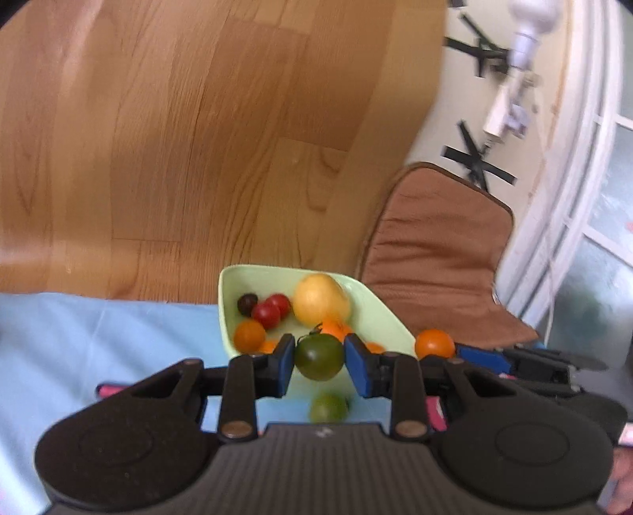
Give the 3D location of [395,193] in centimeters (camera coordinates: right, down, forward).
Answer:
(9.8, -10.8, 38.4)

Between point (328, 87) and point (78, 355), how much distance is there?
354mm

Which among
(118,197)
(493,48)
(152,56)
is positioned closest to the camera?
(152,56)

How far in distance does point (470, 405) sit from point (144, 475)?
0.248 ft

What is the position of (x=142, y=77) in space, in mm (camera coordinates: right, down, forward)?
(-176, -189, 199)

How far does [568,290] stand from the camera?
0.472 metres

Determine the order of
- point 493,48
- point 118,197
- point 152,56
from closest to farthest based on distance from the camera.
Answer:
point 152,56 < point 118,197 < point 493,48

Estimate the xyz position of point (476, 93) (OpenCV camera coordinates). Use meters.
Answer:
(0.241, -0.281, 0.355)

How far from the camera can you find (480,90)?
1.158 ft

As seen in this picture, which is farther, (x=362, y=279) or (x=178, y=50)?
(x=362, y=279)

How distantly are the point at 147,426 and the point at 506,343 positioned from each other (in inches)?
18.23

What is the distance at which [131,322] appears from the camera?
0.239 meters

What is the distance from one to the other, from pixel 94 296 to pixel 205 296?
0.455 ft

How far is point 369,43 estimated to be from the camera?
250 millimetres

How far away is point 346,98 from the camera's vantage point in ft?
0.923

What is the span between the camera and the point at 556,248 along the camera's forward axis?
0.497m

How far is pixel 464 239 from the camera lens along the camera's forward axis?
469 mm

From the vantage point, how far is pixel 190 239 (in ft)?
1.053

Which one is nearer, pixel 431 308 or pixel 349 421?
pixel 349 421

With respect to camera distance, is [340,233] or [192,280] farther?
[340,233]

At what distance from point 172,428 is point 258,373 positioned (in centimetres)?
5.2

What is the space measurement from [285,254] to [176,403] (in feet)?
1.068

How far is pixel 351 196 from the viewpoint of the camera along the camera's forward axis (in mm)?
373
